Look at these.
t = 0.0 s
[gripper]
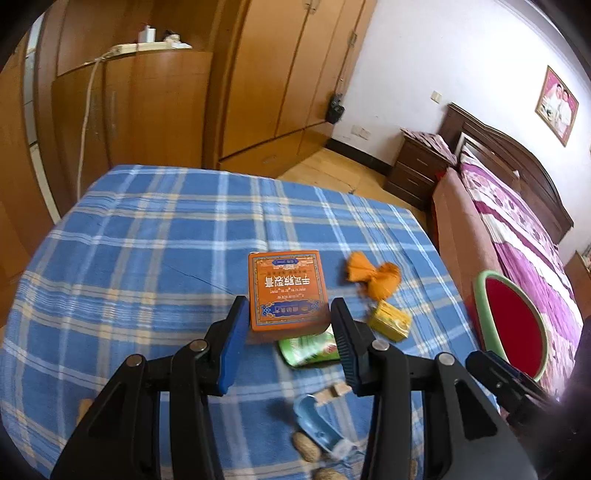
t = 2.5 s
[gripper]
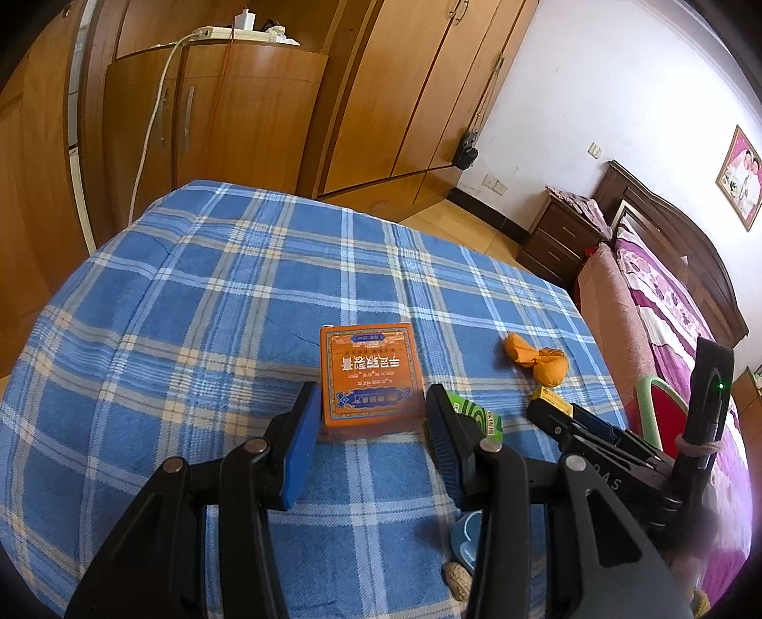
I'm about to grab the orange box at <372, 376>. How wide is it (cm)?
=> 4.4cm.
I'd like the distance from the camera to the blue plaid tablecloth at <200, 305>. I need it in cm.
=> 17.9cm.
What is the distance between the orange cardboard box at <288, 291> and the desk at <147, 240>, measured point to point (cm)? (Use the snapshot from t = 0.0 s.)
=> 18.0cm.
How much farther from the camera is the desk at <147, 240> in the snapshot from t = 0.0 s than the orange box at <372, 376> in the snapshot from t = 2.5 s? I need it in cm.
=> 8.7cm.
